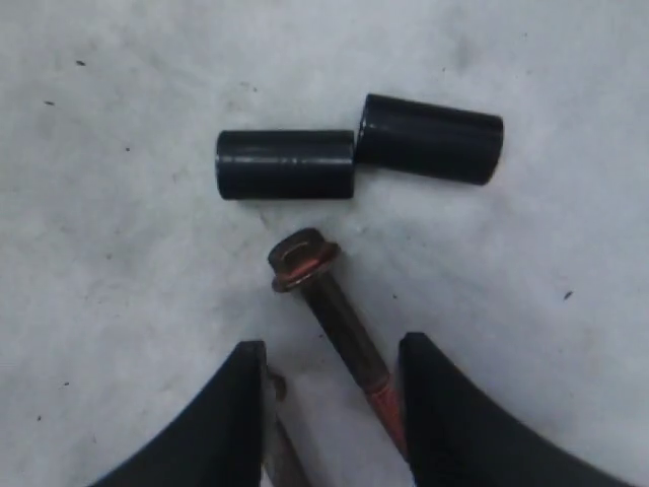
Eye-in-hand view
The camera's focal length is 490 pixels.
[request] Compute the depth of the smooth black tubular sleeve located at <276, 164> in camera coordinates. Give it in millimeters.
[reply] Approximately 111 mm
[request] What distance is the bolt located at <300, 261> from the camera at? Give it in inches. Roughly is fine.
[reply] Approximately 5 in
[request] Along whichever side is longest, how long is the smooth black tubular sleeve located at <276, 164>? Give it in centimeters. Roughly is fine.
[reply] Approximately 3 cm
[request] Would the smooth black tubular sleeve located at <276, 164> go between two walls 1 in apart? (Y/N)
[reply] Y
